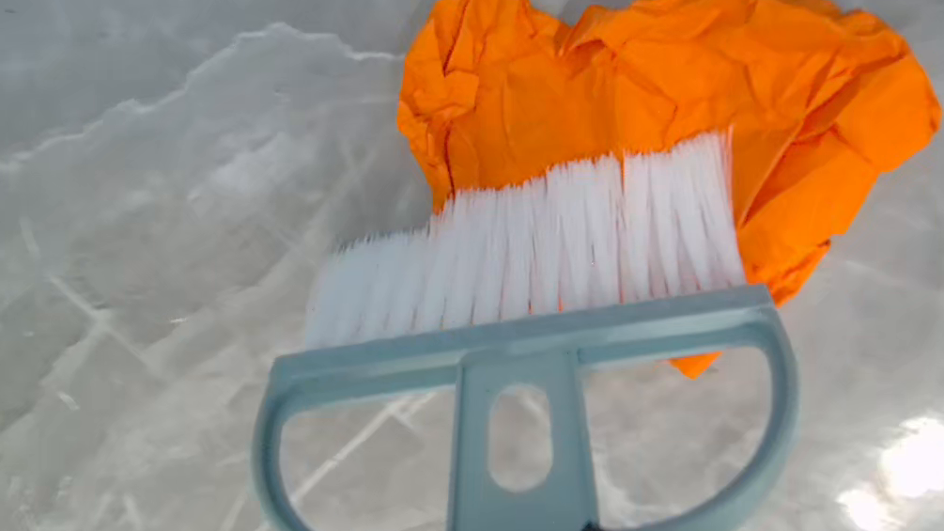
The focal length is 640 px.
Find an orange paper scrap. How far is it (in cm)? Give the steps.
Position in the image: (530, 95)
Edge pixels: (416, 40), (890, 170)
Size in the image = √((890 - 416)² + (170 - 40)²) = 492 px
Actual size ≈ 12.0 cm
Distance = focal length · actual size / size in the image = 640 · 12.0 / 492 = 15.6 cm
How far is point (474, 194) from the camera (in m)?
0.161
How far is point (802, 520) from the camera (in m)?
0.154
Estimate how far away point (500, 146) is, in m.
0.164
